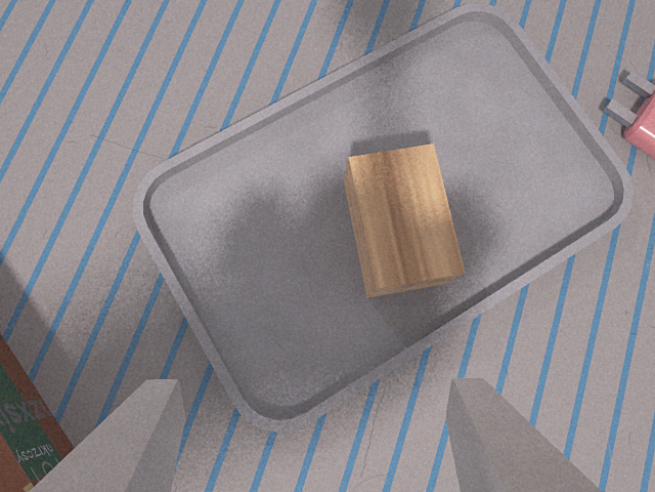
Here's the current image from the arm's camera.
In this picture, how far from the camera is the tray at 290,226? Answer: 27 centimetres
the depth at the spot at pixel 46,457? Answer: 22 centimetres
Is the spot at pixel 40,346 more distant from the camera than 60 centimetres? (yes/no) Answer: No
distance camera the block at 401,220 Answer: 24 centimetres
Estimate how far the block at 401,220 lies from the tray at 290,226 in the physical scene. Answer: 6 centimetres
